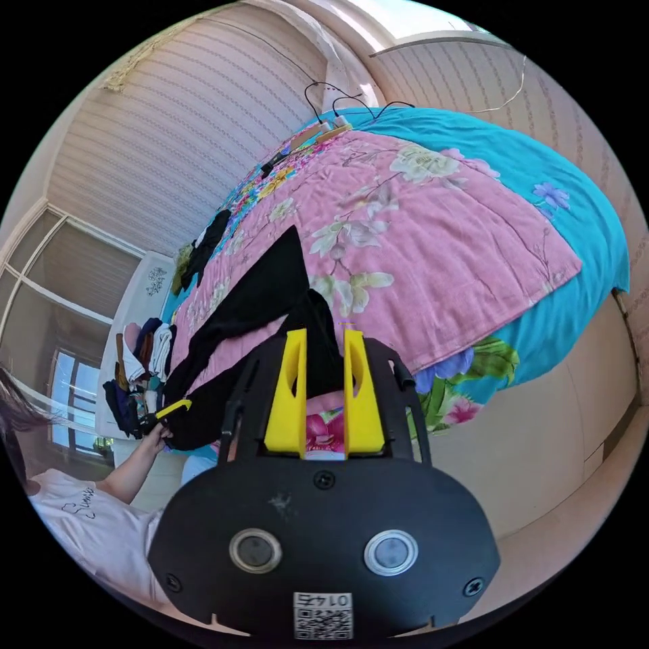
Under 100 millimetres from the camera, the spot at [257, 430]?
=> yes
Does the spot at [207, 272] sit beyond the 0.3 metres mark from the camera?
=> yes
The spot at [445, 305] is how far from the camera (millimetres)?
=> 157
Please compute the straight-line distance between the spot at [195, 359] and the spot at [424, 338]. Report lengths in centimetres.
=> 62.2
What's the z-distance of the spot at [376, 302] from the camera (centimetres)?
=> 20.7
